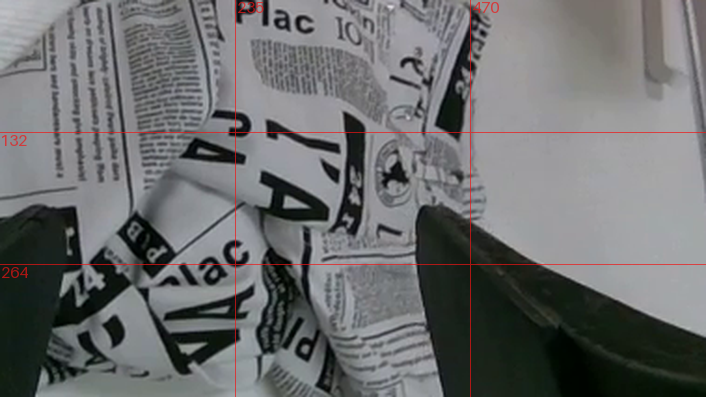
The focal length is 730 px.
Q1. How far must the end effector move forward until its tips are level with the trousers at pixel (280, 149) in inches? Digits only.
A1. 6.8

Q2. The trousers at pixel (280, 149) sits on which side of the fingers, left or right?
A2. right

